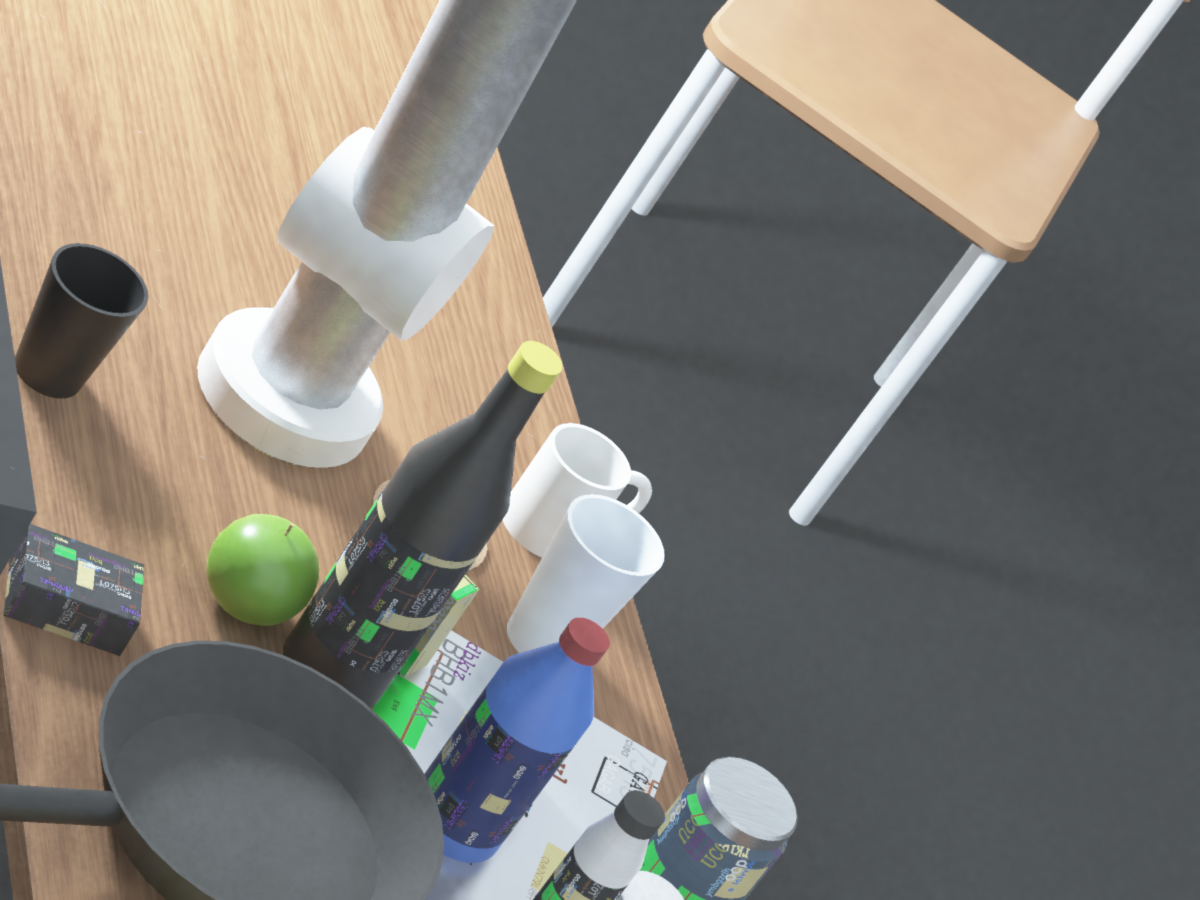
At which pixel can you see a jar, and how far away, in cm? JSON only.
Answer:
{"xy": [722, 832], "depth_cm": 234.6}

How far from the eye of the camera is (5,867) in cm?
313.2

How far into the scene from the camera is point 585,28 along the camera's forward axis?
15.635 feet

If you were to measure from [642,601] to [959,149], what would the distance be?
0.630 m

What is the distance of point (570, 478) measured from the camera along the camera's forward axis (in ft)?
8.484

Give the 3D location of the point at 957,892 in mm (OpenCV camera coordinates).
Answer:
(383, 474, 3801)

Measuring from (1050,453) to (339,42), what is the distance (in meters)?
1.790

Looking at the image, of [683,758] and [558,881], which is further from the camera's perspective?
[683,758]

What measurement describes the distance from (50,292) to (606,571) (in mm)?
428

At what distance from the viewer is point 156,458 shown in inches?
97.82

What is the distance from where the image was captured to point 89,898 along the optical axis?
2149 millimetres

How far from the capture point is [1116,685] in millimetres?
4253

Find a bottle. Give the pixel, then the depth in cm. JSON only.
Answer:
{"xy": [607, 852], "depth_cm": 225.7}

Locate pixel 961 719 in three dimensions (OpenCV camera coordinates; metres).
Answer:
(0.412, 0.307, 4.039)

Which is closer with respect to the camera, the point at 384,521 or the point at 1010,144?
the point at 384,521

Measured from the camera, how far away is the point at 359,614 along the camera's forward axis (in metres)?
2.342

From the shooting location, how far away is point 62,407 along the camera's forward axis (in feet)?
8.114

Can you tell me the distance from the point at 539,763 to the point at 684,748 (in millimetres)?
1466

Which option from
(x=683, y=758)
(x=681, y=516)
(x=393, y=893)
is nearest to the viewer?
(x=393, y=893)
